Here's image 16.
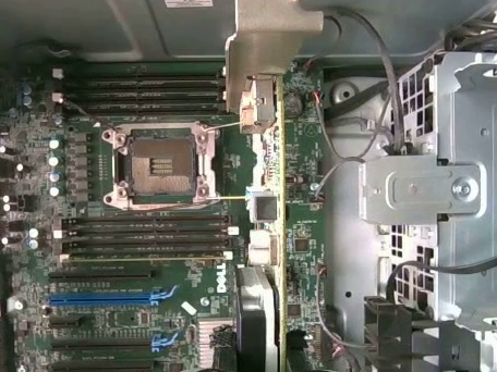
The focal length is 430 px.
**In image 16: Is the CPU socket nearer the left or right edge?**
Left

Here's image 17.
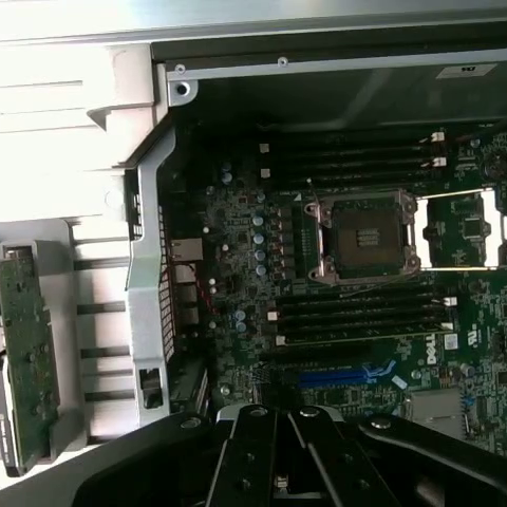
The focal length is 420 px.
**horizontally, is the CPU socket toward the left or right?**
Right

